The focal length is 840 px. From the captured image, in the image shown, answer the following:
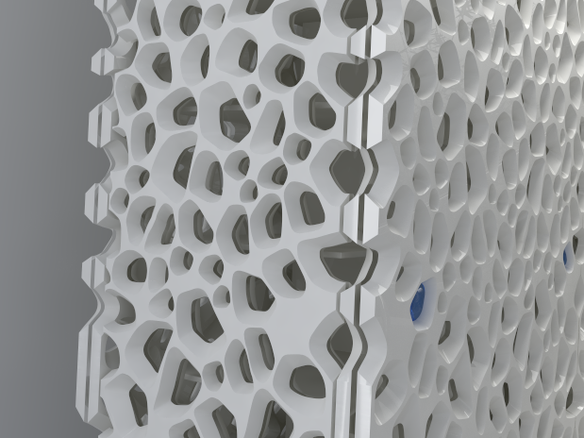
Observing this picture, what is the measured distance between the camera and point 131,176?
304cm

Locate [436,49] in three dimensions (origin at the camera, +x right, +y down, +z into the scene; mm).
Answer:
(468, -549, 2674)

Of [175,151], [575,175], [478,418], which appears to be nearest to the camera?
[175,151]

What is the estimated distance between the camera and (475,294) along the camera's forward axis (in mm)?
3067

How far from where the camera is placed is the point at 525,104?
137 inches

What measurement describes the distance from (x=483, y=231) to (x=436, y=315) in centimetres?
46

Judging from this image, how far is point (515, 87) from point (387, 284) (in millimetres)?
1249

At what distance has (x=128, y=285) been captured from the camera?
120 inches

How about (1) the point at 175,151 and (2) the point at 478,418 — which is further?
(2) the point at 478,418

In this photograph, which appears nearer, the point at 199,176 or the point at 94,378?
the point at 199,176

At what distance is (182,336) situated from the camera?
288cm

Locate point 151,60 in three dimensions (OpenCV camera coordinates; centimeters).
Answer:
(-50, -57, 302)

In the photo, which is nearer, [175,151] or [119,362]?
[175,151]

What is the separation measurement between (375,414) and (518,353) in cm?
121

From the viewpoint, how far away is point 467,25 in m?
2.86

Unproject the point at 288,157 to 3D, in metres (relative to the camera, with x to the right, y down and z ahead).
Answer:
(-0.01, -0.19, 2.63)

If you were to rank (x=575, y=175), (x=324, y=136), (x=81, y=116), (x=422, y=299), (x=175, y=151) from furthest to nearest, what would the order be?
(x=81, y=116), (x=575, y=175), (x=175, y=151), (x=422, y=299), (x=324, y=136)

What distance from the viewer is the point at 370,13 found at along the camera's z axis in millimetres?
2535

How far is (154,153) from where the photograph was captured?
2948 millimetres

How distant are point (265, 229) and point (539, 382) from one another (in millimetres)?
1634

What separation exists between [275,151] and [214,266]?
0.53 meters

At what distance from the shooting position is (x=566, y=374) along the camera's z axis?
3.94m

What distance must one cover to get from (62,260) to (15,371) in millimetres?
585
